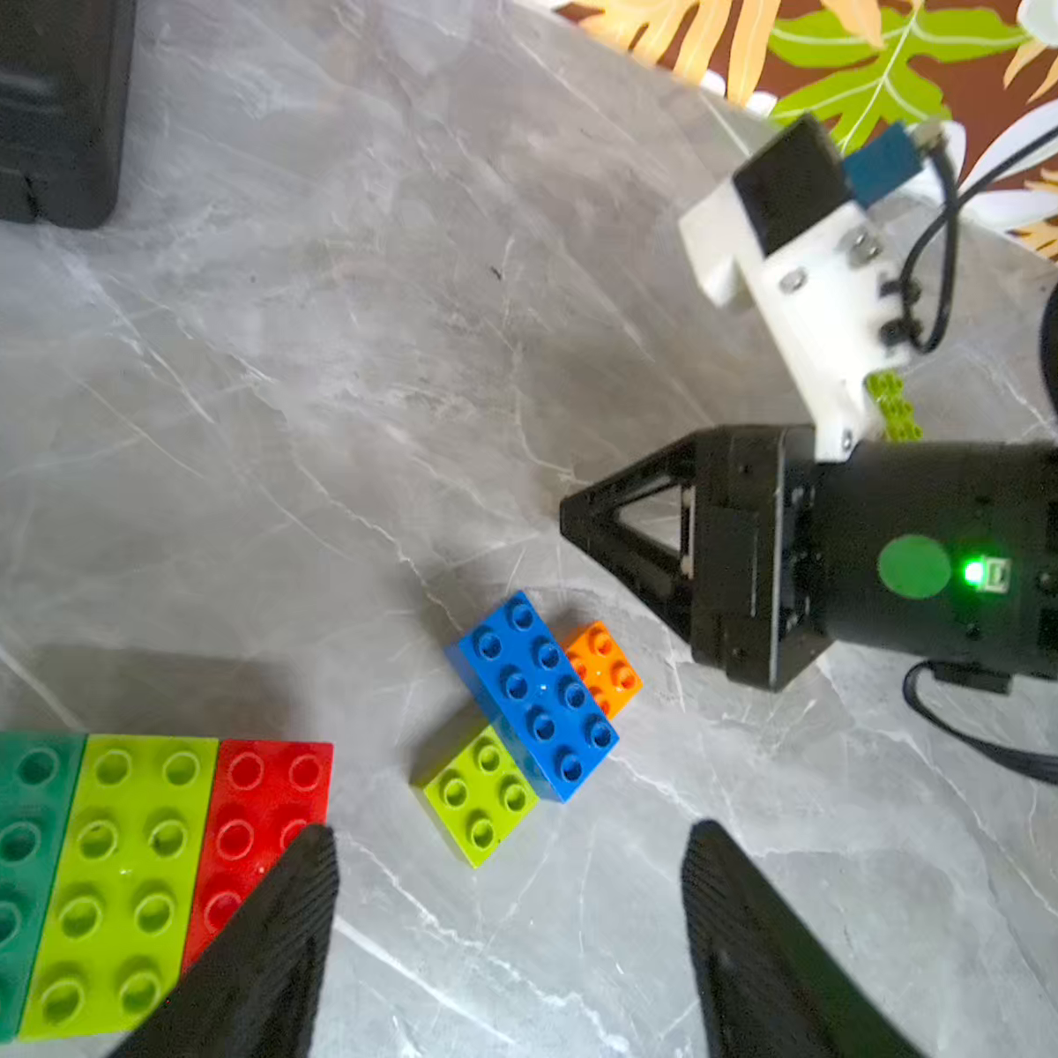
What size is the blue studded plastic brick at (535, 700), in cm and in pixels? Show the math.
True size ≈ 6.2 cm
Opposite edges: (484, 622), (586, 777)
Size in the image = √((586 - 484)² + (777 - 622)²) = 186 px
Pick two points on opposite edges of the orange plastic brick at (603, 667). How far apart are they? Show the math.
True size ≈ 3.5 cm
Opposite edges: (580, 632), (627, 703)
Size in the image = √((627 - 580)² + (703 - 632)²) = 85 px
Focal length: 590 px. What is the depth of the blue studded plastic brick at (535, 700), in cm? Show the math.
Distance from the camera = focal length × true size / size in the image = 590 × 6.2 / 186 = 19.7 cm
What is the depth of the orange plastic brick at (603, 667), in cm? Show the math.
Distance from the camera = focal length × true size / size in the image = 590 × 3.5 / 85 = 24.3 cm
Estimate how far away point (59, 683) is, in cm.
18.8
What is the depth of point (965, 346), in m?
0.478
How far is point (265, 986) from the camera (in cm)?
6.9
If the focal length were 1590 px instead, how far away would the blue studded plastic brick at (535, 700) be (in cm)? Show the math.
Distance from the camera = focal length × true size / size in the image = 1590 × 6.2 / 186 = 53.0 cm
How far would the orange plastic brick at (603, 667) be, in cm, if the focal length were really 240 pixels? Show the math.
Distance from the camera = focal length × true size / size in the image = 240 × 3.5 / 85 = 9.9 cm
